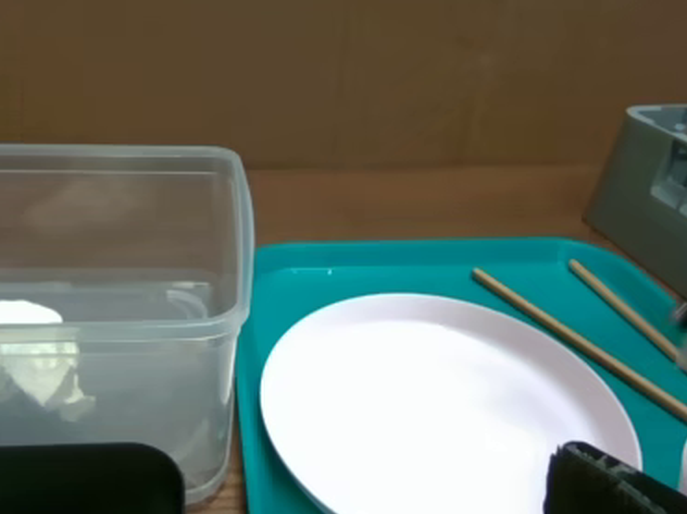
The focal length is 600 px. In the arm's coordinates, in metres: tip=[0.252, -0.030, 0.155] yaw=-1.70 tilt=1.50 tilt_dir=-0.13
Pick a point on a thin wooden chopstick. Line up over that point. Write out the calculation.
Thin wooden chopstick: at (678, 407)
Going straight down, the gripper lands: below the image
Offset right in the image ~ 0.238 m
Offset up in the image ~ 0.177 m
Image right, in the arm's axes = (cos(yaw), sin(yaw)) = (cos(-1.70), sin(-1.70)) = (-0.129, -0.992)
Image up, in the arm's axes = (-sin(yaw), cos(yaw)) = (0.992, -0.129)
Move = offset right * image right + offset up * image up = 0.238 * (-0.129, -0.992) + 0.177 * (0.992, -0.129) = (0.145, -0.259) m
Target = tip + move = (0.252, -0.030) + (0.145, -0.259) = (0.397, -0.289) m
Length of the move = sqrt(0.145**2 + (-0.259)**2) = 0.297 m
Lined up before the move (within 0.02 m)? 0.297 >= 0.02, so no
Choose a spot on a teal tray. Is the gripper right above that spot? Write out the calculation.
Teal tray: at (312, 276)
Going straight down, the gripper lands: below the image
Offset right in the image ~ 0.044 m
Offset up in the image ~ 0.307 m
Image right, in the arm's axes = (cos(yaw), sin(yaw)) = (cos(-1.70), sin(-1.70)) = (-0.129, -0.992)
Image up, in the arm's axes = (-sin(yaw), cos(yaw)) = (0.992, -0.129)
Move = offset right * image right + offset up * image up = 0.044 * (-0.129, -0.992) + 0.307 * (0.992, -0.129) = (0.299, -0.083) m
Target = tip + move = (0.252, -0.030) + (0.299, -0.083) = (0.551, -0.113) m
Length of the move = sqrt(0.299**2 + (-0.083)**2) = 0.310 m
Lined up (within 0.02 m)? 0.310 >= 0.02, so no
